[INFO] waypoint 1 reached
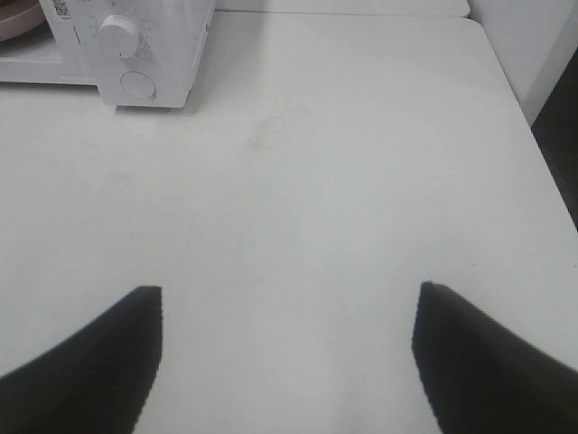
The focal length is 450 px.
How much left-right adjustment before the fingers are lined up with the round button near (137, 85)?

153 mm to the left

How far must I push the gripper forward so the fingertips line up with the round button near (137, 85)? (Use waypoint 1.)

396 mm

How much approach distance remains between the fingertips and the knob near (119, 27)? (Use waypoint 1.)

345 mm

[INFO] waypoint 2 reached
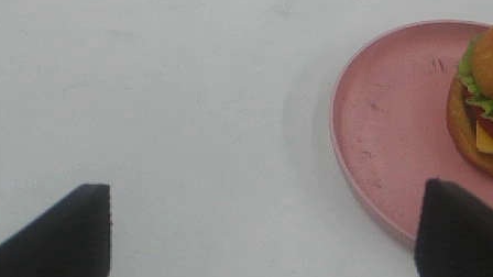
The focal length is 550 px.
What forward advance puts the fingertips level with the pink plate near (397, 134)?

264 mm

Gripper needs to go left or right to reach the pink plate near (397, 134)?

Right

